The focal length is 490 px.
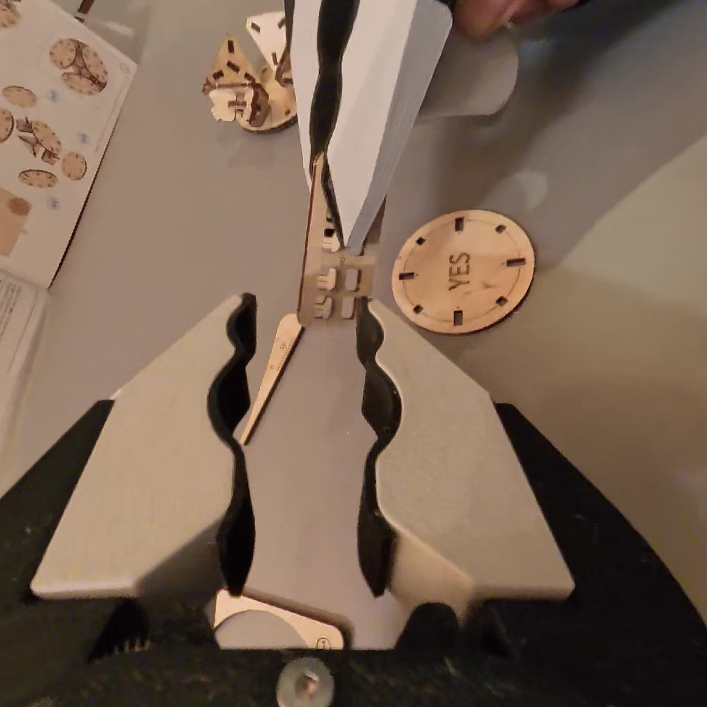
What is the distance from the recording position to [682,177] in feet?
0.58

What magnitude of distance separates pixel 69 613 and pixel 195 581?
0.051ft

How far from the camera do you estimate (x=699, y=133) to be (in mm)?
181

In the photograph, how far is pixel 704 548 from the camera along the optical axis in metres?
0.14

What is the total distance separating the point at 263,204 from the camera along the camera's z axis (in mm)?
248

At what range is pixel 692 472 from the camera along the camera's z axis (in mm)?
147

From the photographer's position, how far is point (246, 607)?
0.570 ft

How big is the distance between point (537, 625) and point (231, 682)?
0.04 metres

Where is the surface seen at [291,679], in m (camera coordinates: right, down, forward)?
(-0.007, 0.034, 0.051)

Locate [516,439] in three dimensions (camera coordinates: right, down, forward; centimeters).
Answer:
(2.8, 1.5, 9.0)

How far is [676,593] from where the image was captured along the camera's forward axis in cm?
6.7

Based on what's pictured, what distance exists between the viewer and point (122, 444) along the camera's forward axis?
81mm

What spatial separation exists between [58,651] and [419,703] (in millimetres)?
41

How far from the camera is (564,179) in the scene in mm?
193

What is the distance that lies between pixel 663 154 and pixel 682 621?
17.1cm

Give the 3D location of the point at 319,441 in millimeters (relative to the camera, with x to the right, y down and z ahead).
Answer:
(-15, 34, 191)

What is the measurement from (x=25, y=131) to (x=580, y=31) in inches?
12.02
